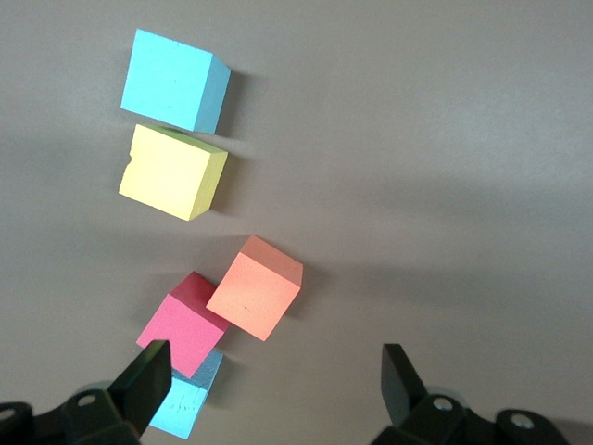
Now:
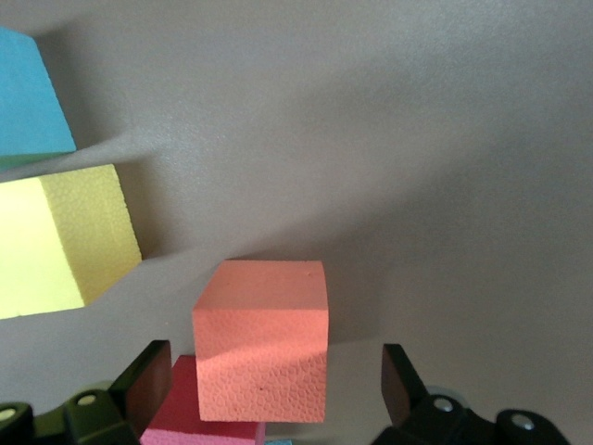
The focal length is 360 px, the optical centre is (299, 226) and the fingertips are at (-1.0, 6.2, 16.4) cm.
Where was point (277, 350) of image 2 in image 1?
[265, 293]
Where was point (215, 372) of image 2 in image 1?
[229, 286]
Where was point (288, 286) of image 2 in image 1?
[284, 266]
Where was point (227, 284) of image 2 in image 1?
[255, 248]
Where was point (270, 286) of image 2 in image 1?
[275, 261]
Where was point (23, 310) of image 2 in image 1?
[157, 205]
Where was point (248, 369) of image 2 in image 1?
[246, 295]
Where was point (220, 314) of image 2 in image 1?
[250, 261]
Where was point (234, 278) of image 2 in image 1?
[259, 247]
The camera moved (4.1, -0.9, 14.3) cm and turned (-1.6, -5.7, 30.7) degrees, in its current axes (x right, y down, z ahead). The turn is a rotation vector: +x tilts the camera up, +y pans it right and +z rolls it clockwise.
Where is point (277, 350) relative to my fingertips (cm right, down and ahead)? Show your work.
Same point in image 1: (265, 293)
Lens distortion: small
With the camera's turn undone = (265, 293) rotated by (1.6, 5.7, -30.7) degrees = (335, 282)
Parallax in y = 282 - 350 = -68 px
Pixels from centre = 282 - 226 = 56 px
Depth = (focal length × move down - pixels from centre × move ahead) / parallax = (360 × (-0.9) - 56 × 14.3) / (-68) = (-324 - 800.8) / (-68) = -1124.8 / (-68) = 16.5 cm
Right of the camera = (x - centre x) × depth / focal length = (277 - 299) × 16.5 / 360 = -1.0 cm
Down from the camera = (y - centre y) × depth / focal length = (350 - 226) × 16.5 / 360 = 5.7 cm
From the fingertips = (right, down, depth) - fingertips = (-1.0, 5.7, 16.5) - (-1.0, 6.2, 16.4) = (0.0, -0.5, 0.1) cm
Is that point where the fingertips would close? yes
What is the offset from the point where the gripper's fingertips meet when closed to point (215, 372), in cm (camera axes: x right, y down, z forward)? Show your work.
Same point in image 1: (229, 286)
Lens distortion: small
With the camera's turn undone = (229, 286) rotated by (1.6, 5.7, -30.7) degrees = (301, 293)
Parallax in x = 301 - 215 = 86 px
Pixels from centre = 301 - 299 = 2 px
Depth = (focal length × move right - pixels from centre × move ahead) / parallax = (360 × 4.1 - 2 × 14.3) / 86 = (1476 - 28.6) / 86 = 1447.4 / 86 = 16.8 cm
Right of the camera = (x - centre x) × depth / focal length = (215 - 299) × 16.8 / 360 = -3.9 cm
Down from the camera = (y - centre y) × depth / focal length = (372 - 226) × 16.8 / 360 = 6.8 cm
From the fingertips = (right, down, depth) - fingertips = (-3.9, 6.8, 16.8) - (-1.0, 6.2, 16.4) = (-2.9, 0.6, 0.4) cm
Is that point where the fingertips would close? maybe
